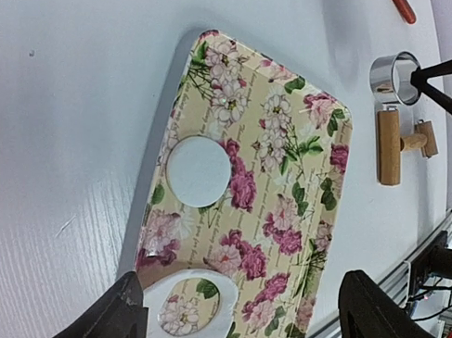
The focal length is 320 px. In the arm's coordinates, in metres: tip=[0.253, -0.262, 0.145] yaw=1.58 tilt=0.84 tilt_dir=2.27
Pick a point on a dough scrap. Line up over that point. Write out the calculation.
Dough scrap: pixel (186, 319)
Spot straight below the gripper: (113, 211)
Offset right in the image ≈ 0.052 m
Offset up in the image ≈ -0.100 m
Image right, in the arm's axes = (cos(yaw), sin(yaw)) = (cos(1.58), sin(1.58)) = (-0.009, 1.000)
Image up, in the arm's axes = (-sin(yaw), cos(yaw)) = (-1.000, -0.009)
Move = offset right · image right + offset up · image up = 0.052 · (-0.009, 1.000) + (-0.100) · (-1.000, -0.009) = (0.100, 0.053) m
New position = tip + move = (0.253, -0.262) + (0.100, 0.053) = (0.353, -0.209) m
Distance to move = √(0.100² + 0.053²) = 0.113 m
Already lined up (within 0.02 m)? 0.113 ≥ 0.02, so no
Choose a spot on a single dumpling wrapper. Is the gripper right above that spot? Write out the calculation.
Single dumpling wrapper: pixel (198, 172)
Spot straight below the gripper: (113, 211)
Offset right in the image ≈ 0.066 m
Offset up in the image ≈ 0.025 m
Image right, in the arm's axes = (cos(yaw), sin(yaw)) = (cos(1.58), sin(1.58)) = (-0.009, 1.000)
Image up, in the arm's axes = (-sin(yaw), cos(yaw)) = (-1.000, -0.009)
Move = offset right · image right + offset up · image up = 0.066 · (-0.009, 1.000) + 0.025 · (-1.000, -0.009) = (-0.026, 0.066) m
New position = tip + move = (0.253, -0.262) + (-0.026, 0.066) = (0.227, -0.196) m
Distance to move = √((-0.026)² + 0.066²) = 0.071 m
Lined up (within 0.02 m)? 0.071 ≥ 0.02, so no
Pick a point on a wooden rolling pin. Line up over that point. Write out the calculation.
Wooden rolling pin: pixel (393, 143)
Spot straight below the gripper: (113, 211)
Offset right in the image ≈ 0.353 m
Offset up in the image ≈ 0.047 m
Image right, in the arm's axes = (cos(yaw), sin(yaw)) = (cos(1.58), sin(1.58)) = (-0.009, 1.000)
Image up, in the arm's axes = (-sin(yaw), cos(yaw)) = (-1.000, -0.009)
Move = offset right · image right + offset up · image up = 0.353 · (-0.009, 1.000) + 0.047 · (-1.000, -0.009) = (-0.050, 0.353) m
New position = tip + move = (0.253, -0.262) + (-0.050, 0.353) = (0.203, 0.091) m
Distance to move = √((-0.050)² + 0.353²) = 0.357 m
Already lined up (within 0.02 m)? 0.357 ≥ 0.02, so no
